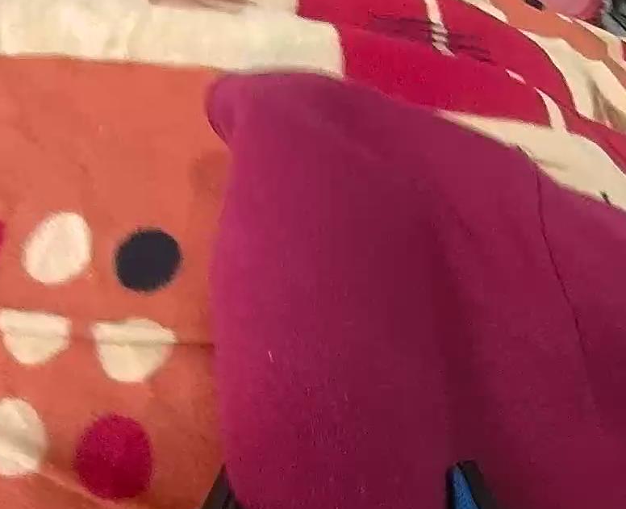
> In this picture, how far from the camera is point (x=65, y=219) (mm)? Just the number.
204
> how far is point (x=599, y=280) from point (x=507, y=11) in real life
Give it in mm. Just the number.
497
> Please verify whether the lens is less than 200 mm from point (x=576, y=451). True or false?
True
